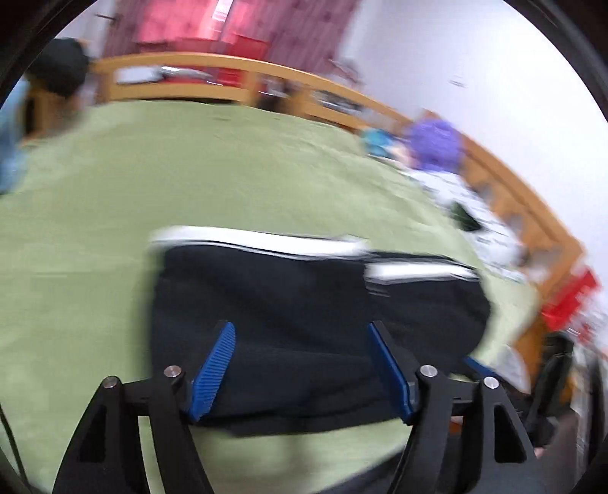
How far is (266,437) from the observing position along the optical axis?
172mm

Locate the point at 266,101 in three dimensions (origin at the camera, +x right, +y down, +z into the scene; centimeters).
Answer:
(-27.0, -126.5, 149.6)

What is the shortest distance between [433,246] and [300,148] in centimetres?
51.5

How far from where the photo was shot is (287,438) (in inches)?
6.95

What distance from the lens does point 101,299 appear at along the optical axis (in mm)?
195

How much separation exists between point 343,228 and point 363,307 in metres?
0.199

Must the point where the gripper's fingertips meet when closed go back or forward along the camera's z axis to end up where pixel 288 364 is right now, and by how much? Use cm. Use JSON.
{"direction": "forward", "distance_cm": 7.8}

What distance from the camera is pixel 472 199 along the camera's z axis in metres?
0.965

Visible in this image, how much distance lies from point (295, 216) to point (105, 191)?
0.372 meters

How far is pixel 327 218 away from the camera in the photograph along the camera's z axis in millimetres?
463

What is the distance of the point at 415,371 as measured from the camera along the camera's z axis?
0.073 metres

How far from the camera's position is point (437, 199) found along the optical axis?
91.2cm

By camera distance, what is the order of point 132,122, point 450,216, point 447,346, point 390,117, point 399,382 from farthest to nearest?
point 390,117
point 450,216
point 132,122
point 447,346
point 399,382

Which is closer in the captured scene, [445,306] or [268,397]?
[268,397]

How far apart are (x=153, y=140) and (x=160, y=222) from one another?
37.3cm

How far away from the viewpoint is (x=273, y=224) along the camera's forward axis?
0.388 meters

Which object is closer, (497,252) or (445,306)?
(445,306)

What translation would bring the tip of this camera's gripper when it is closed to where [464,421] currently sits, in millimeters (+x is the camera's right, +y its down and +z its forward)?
(61, 24, -75)

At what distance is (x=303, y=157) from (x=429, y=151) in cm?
88.5

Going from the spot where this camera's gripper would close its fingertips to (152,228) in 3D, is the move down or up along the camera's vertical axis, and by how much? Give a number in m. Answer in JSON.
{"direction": "up", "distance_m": 0.086}

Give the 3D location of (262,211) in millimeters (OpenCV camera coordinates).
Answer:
(-67, -92, 404)

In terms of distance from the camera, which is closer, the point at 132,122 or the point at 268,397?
the point at 268,397

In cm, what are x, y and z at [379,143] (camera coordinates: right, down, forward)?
(38.5, -58.9, 99.7)

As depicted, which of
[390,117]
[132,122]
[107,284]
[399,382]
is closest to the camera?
[399,382]

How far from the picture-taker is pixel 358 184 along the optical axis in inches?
25.97

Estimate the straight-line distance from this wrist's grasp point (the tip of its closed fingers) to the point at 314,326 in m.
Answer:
0.134

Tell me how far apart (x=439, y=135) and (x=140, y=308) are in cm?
148.1
